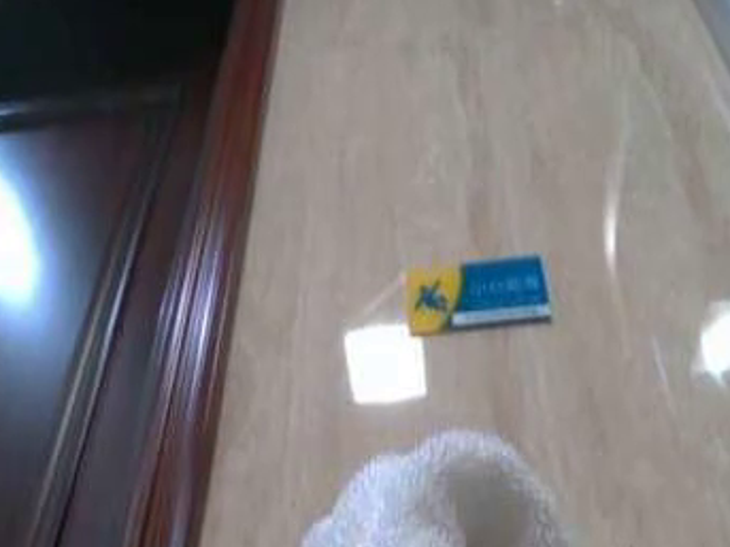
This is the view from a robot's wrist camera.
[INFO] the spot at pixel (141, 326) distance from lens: 30.4 inches
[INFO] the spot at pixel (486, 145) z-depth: 29.5 inches
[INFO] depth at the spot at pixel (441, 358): 23.5 inches
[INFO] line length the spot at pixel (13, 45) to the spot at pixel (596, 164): 35.1 inches
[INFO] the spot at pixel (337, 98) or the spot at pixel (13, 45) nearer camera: The spot at pixel (337, 98)
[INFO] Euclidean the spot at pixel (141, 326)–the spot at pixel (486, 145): 16.0 inches
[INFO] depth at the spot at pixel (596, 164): 28.3 inches
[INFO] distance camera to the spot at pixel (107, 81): 43.3 inches
